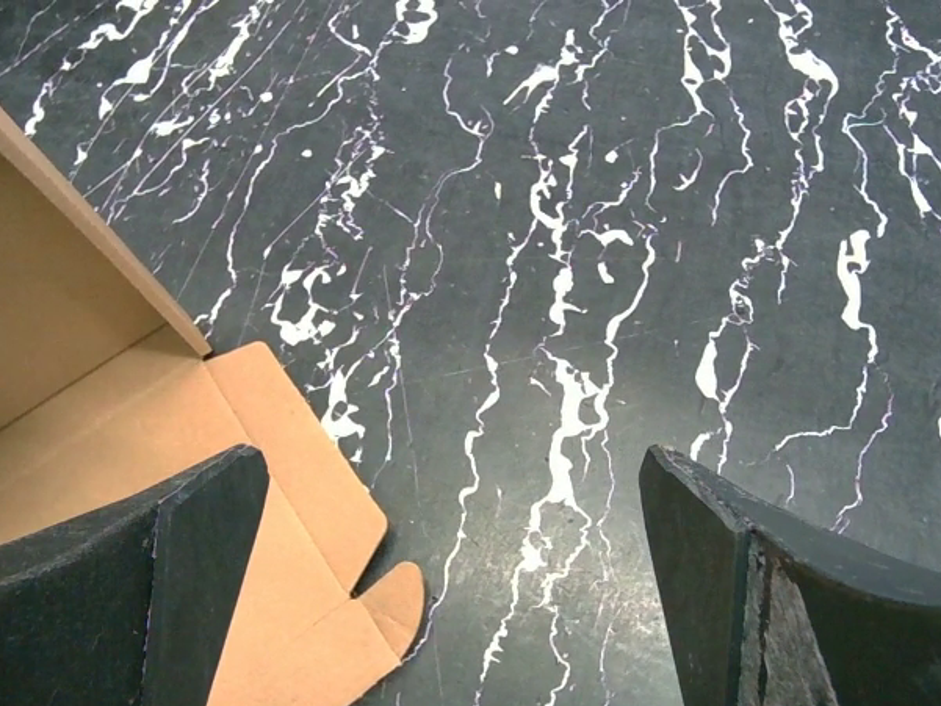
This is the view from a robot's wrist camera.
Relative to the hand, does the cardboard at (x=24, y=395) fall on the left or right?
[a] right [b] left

[b] left

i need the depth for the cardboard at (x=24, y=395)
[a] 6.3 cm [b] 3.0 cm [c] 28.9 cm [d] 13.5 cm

[c] 28.9 cm

